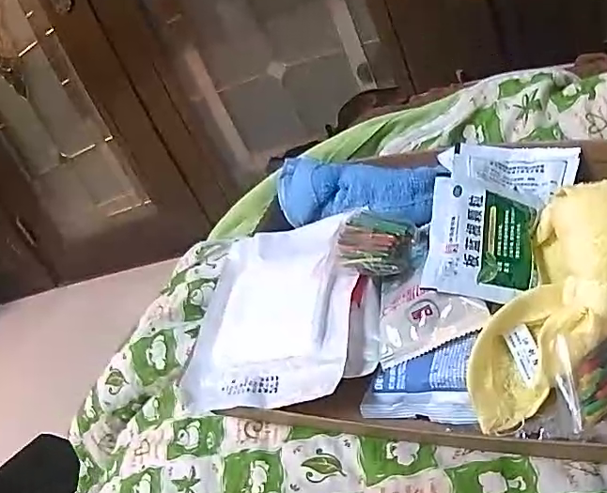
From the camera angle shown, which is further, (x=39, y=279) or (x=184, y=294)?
(x=39, y=279)

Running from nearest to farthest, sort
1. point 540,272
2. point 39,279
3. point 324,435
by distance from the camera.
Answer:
point 540,272 < point 324,435 < point 39,279

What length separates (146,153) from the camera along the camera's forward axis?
1527 millimetres

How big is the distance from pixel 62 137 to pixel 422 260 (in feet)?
5.042

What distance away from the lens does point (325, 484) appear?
1.013 ft

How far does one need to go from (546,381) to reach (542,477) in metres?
0.048

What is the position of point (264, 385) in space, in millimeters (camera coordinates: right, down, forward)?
(-24, 80, 336)

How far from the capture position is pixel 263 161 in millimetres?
1429

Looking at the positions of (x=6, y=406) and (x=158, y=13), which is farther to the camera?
(x=6, y=406)

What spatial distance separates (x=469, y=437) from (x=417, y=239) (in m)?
0.129

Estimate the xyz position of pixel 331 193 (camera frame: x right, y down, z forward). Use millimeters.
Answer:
(19, -37, 409)

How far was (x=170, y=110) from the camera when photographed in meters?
1.418

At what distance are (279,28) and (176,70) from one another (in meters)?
0.294

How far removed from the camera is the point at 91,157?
1.616 metres

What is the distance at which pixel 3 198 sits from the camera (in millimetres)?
1879

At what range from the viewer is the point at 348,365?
320 millimetres

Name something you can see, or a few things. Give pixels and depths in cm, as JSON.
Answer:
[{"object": "blue towel", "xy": [346, 188], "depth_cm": 39.8}, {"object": "white gauze packet", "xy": [272, 328], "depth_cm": 35.6}]

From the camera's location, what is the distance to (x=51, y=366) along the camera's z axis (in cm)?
166.3
